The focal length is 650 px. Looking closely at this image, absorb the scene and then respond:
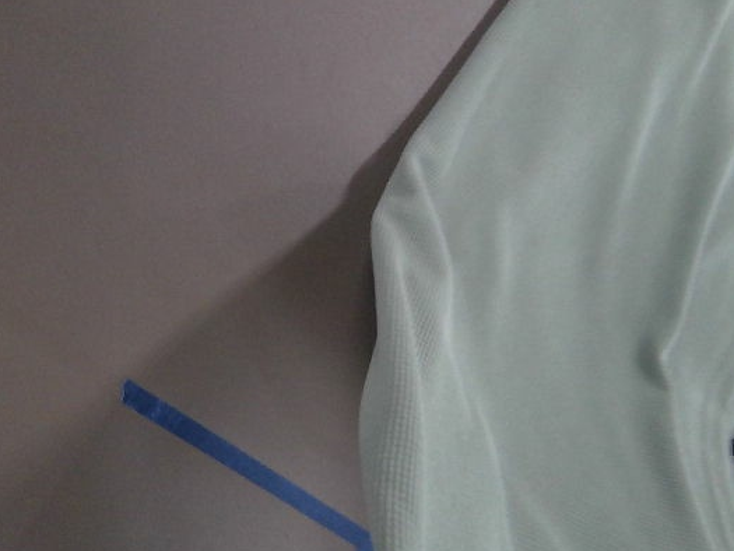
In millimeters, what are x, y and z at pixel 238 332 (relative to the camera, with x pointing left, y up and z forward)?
(59, -26, 294)

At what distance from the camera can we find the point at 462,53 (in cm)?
33.0

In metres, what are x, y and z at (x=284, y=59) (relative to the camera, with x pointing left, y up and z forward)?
(0.037, 0.096, 0.292)

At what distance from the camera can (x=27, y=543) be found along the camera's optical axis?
0.260 meters

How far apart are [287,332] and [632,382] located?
22.7cm

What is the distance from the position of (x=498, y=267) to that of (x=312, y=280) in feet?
0.337

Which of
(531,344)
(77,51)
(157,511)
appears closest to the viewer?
(77,51)

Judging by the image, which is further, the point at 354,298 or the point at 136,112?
the point at 354,298

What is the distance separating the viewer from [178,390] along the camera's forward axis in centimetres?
28.3

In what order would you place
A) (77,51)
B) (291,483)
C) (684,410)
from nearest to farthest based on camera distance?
(77,51)
(291,483)
(684,410)

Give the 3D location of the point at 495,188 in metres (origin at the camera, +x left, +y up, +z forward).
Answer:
(-0.066, 0.045, 0.340)

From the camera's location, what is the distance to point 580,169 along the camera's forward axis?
0.365m

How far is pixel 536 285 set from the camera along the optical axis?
1.186 feet

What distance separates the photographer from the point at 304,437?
0.312 meters

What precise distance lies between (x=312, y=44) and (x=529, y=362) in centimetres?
20.3

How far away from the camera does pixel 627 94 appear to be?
37.6cm

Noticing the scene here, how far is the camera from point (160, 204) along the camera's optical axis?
10.80 inches

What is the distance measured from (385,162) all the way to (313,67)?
0.055 meters

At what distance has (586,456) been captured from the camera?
0.385 m

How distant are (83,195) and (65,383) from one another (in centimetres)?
7.7

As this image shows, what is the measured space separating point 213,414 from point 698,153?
0.327 meters

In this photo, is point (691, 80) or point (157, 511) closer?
point (157, 511)
